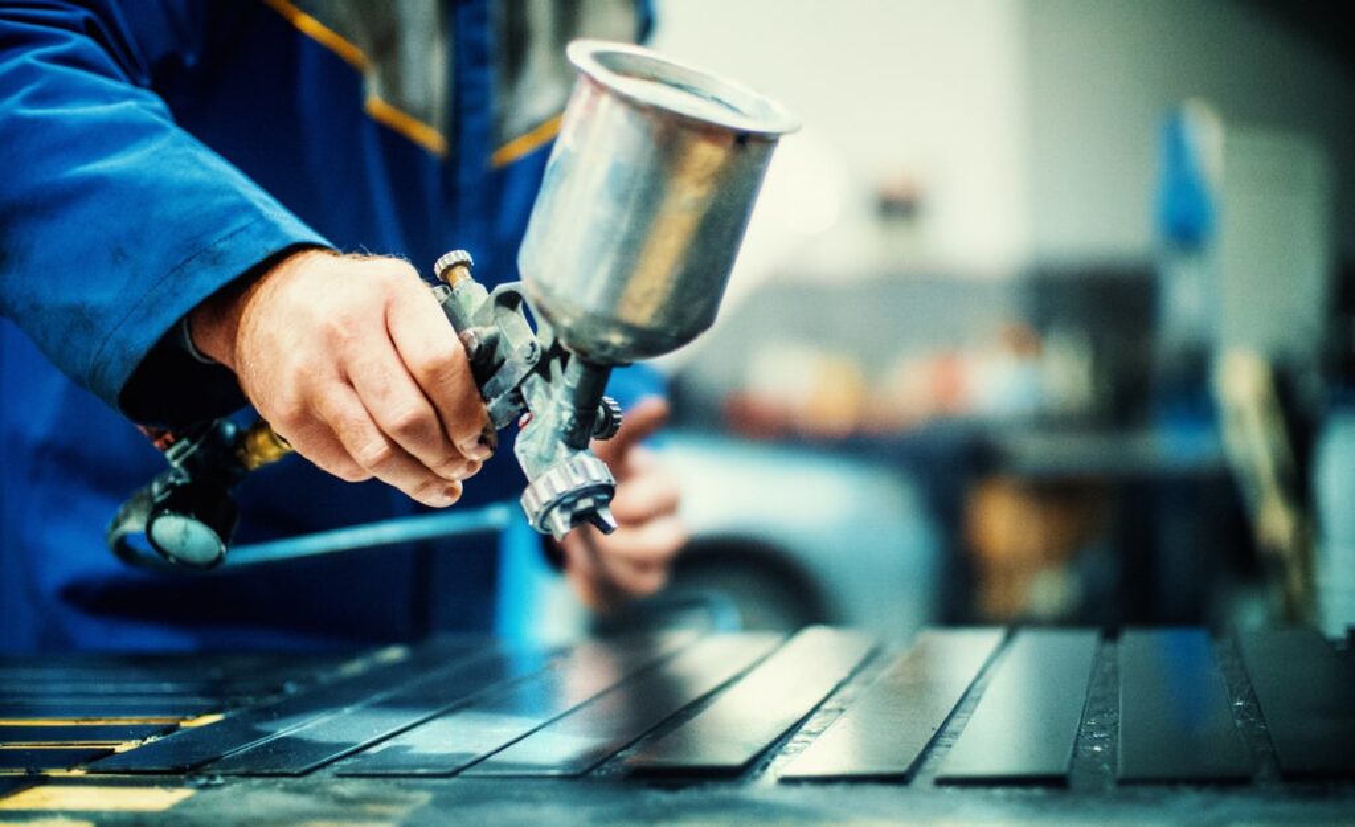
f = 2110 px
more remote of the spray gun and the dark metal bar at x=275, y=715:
dark metal bar
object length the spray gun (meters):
0.276
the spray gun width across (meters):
0.108
